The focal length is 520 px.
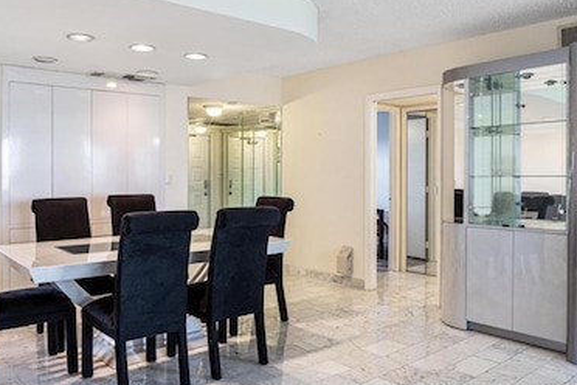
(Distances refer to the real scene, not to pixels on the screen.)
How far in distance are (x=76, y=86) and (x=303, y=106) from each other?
265 centimetres

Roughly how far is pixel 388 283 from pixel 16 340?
12.7ft

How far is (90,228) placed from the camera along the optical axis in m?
4.89

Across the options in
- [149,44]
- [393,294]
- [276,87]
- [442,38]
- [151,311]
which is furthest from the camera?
[276,87]

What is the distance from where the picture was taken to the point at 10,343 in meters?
3.91

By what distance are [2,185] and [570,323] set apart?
4.70 metres

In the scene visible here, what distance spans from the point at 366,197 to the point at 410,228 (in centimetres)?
190

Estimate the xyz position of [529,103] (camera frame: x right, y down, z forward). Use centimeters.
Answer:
(183, -68, 394)

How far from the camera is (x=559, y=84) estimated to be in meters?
3.73

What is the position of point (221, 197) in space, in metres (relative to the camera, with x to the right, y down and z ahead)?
(-1.09, 0.08, 8.29)

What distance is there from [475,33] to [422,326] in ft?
8.36

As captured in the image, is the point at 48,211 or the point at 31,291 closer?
the point at 31,291

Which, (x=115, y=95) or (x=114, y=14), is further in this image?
(x=115, y=95)

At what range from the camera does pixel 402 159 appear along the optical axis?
656 cm

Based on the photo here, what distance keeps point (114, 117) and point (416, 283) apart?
384 cm

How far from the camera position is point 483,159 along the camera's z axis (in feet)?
13.9

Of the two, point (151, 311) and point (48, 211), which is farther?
point (48, 211)

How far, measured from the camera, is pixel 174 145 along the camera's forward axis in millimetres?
5723

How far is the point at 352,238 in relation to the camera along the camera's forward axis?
230 inches

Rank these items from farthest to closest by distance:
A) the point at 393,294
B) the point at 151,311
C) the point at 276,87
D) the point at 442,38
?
the point at 276,87
the point at 393,294
the point at 442,38
the point at 151,311

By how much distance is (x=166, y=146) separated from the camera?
5664mm

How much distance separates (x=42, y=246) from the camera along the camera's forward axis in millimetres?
3791

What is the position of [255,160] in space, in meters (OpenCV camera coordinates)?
(-0.50, -0.48, 7.67)
